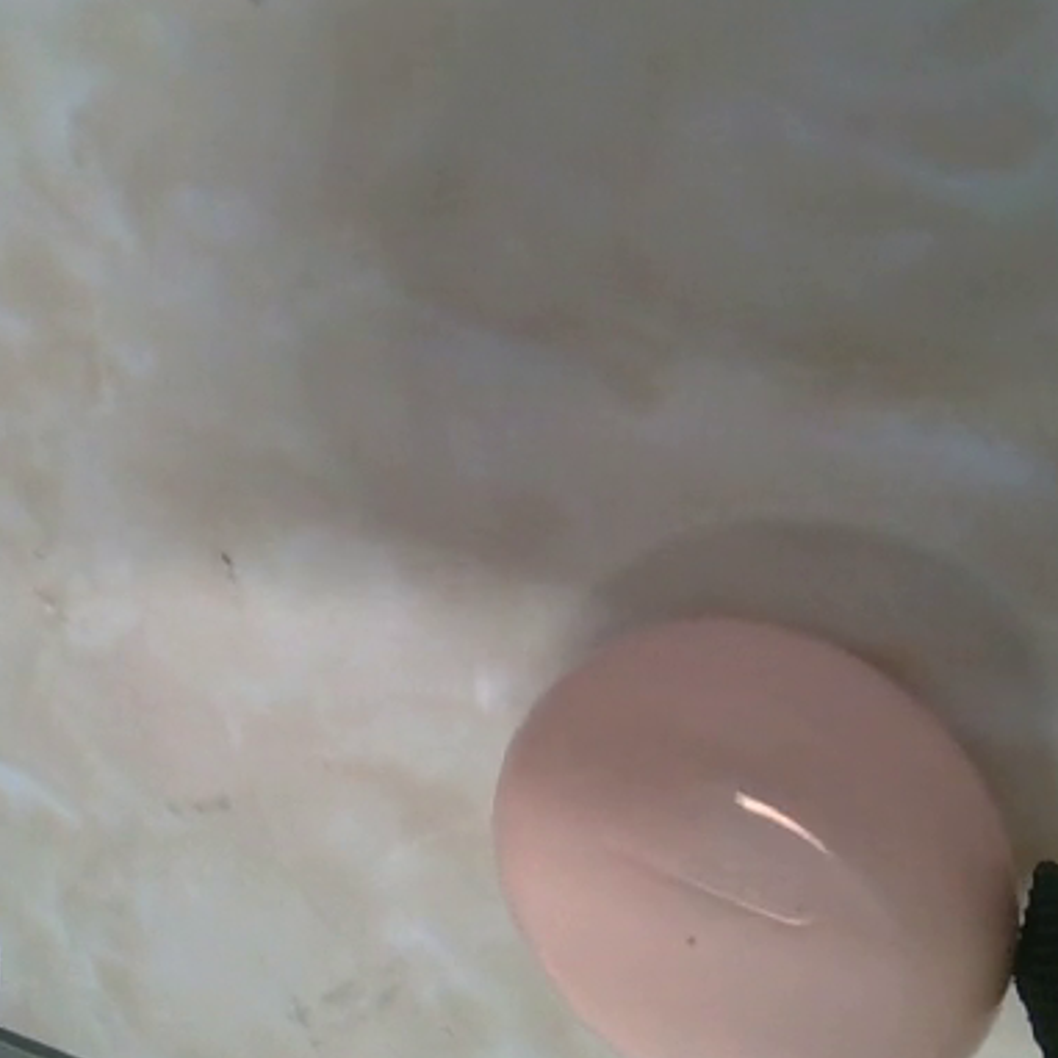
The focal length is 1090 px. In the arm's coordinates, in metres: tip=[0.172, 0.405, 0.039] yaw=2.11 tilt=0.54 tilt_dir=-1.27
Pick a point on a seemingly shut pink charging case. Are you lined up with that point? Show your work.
Seemingly shut pink charging case: pixel (757, 862)
Spot straight below the gripper: (598, 813)
Error right in the image ≈ 0.017 m
Error up in the image ≈ 0.001 m
Image right, in the arm's axes = (cos(yaw), sin(yaw)) = (cos(2.11), sin(2.11)) = (-0.513, 0.858)
Image up, in the arm's axes = (-sin(yaw), cos(yaw)) = (-0.858, -0.513)
Move = error right · image right + error up · image up = 0.017 · (-0.513, 0.858) + 0.001 · (-0.858, -0.513) = (-0.010, 0.014) m
Target = tip + move = (0.172, 0.405) + (-0.010, 0.014) = (0.162, 0.419) m
Length of the move = √((-0.010)² + 0.014²) = 0.017 m
Lined up (within 0.02 m)? 0.017 < 0.02, so yes
